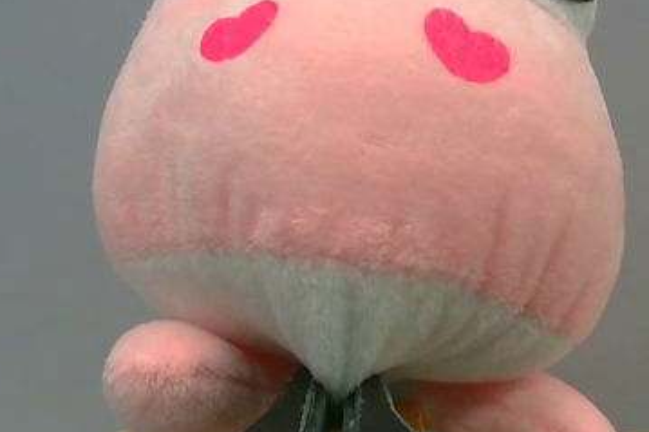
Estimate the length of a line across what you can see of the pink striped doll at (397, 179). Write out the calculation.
Physical size: about 9.6 cm
Endpoints: (94, 179), (622, 179)
Apparent size = 622 - 94 = 528 px
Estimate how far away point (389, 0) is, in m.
0.116
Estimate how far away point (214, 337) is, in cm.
12.9
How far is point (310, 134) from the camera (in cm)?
10.8
